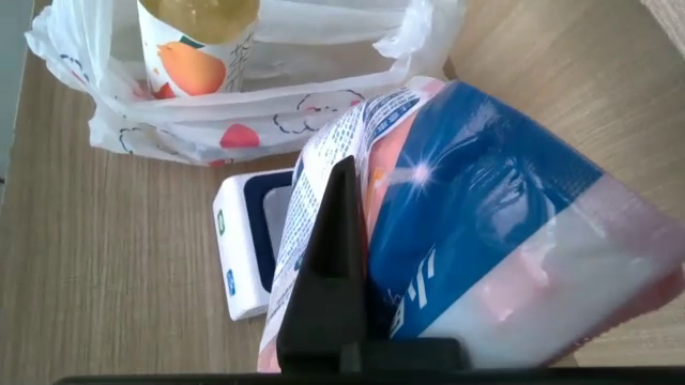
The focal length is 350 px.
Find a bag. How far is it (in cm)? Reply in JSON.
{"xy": [319, 67], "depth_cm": 36.4}
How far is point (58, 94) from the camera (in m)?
0.27
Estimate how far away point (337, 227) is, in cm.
9.5
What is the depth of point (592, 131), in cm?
33.0
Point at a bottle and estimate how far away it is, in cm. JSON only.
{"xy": [196, 31], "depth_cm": 20.9}
